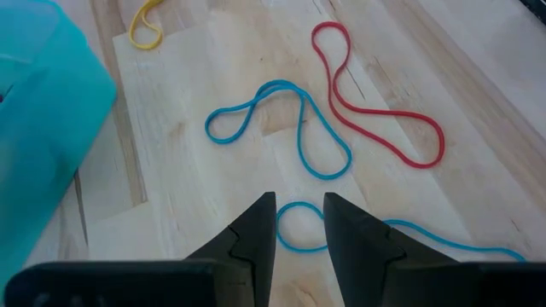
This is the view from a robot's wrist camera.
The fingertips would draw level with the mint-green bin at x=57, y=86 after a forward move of 0.069 meters.
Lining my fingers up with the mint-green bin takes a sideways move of 0.140 meters to the left.
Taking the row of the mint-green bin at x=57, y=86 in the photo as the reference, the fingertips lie below it.
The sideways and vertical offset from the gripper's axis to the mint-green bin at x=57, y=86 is 0.140 meters to the left and 0.039 meters up.
